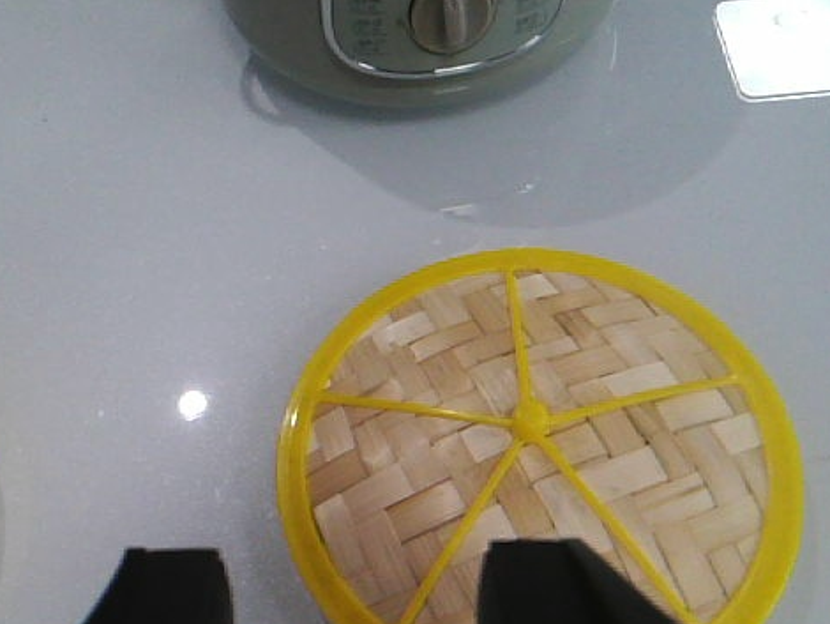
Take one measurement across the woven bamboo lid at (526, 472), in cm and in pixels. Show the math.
True size: about 22.2 cm
Edges: (286, 532), (785, 409)
Apparent size = sqrt((785 - 286)^2 + (532 - 409)^2) = 514 px
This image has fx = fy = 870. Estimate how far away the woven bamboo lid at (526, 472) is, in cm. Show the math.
Depth = focal length * true size / apparent size = 870 * 22.2 / 514 = 37.6 cm
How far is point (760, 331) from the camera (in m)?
0.42
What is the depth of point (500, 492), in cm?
35.3
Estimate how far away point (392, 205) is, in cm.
48.3
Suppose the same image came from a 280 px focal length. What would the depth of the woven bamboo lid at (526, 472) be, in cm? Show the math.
Depth = focal length * true size / apparent size = 280 * 22.2 / 514 = 12.1 cm
